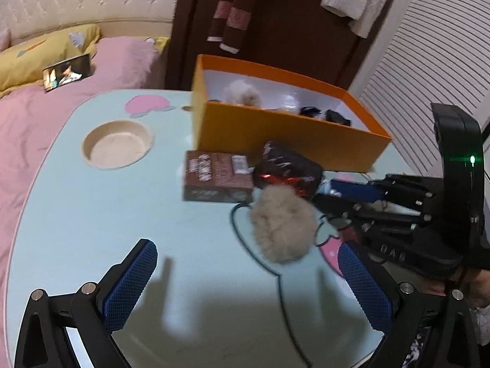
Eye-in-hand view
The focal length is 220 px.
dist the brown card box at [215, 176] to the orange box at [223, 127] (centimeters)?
4.1 cm
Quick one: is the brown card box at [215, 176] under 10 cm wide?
yes
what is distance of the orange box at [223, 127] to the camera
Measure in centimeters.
17.2 cm
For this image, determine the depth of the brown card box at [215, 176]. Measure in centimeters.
16.8 cm
